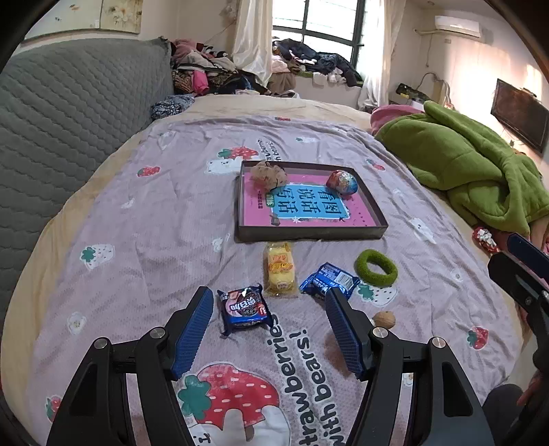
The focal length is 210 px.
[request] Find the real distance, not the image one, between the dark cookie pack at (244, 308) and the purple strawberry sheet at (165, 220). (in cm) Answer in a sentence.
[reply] The real-world distance between the dark cookie pack at (244, 308) and the purple strawberry sheet at (165, 220) is approximately 24.6 centimeters.
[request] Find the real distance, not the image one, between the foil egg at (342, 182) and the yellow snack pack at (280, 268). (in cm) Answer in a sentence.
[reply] The real-world distance between the foil egg at (342, 182) and the yellow snack pack at (280, 268) is approximately 27.6 centimeters.
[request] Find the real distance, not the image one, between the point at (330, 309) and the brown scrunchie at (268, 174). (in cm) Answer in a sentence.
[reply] The real-world distance between the point at (330, 309) and the brown scrunchie at (268, 174) is approximately 36.5 centimeters.
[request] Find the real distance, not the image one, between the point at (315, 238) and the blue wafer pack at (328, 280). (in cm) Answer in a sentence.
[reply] The real-world distance between the point at (315, 238) and the blue wafer pack at (328, 280) is approximately 11.2 centimeters.
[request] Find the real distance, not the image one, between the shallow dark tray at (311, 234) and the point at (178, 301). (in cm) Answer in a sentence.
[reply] The real-world distance between the shallow dark tray at (311, 234) and the point at (178, 301) is approximately 25.2 centimeters.
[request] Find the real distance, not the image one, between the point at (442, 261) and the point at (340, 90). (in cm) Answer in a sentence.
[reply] The real-world distance between the point at (442, 261) and the point at (340, 90) is approximately 289.7 centimeters.
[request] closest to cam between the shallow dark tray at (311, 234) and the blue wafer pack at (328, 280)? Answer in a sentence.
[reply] Between the shallow dark tray at (311, 234) and the blue wafer pack at (328, 280), the one that comes first in depth is the blue wafer pack.
